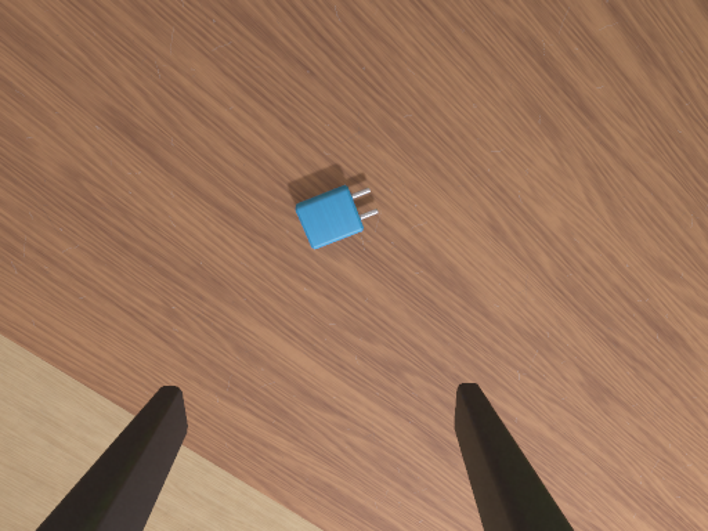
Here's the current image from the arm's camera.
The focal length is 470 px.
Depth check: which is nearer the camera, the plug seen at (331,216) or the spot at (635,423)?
The plug seen at (331,216), by the look of it.
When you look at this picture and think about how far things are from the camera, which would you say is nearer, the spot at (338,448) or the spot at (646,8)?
The spot at (646,8) is closer to the camera.
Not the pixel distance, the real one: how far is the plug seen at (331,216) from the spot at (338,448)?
roughly 248 millimeters
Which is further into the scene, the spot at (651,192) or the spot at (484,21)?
It would be the spot at (651,192).
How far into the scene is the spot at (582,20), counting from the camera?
That's 359 millimeters.
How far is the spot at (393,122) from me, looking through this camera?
Roughly 376 millimeters from the viewpoint.
